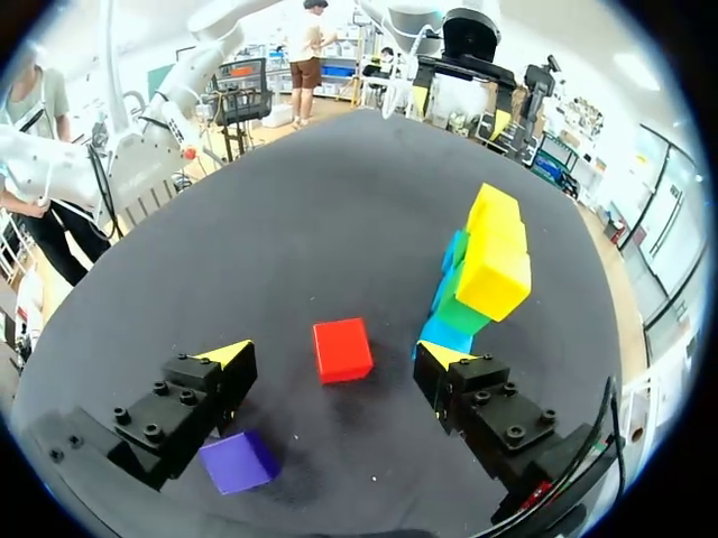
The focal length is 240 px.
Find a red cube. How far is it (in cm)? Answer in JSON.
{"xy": [340, 341], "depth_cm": 12.6}
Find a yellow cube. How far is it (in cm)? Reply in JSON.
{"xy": [495, 285], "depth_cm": 9.5}
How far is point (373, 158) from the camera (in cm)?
34.3
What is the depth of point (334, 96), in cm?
372.1
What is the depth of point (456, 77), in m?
0.229
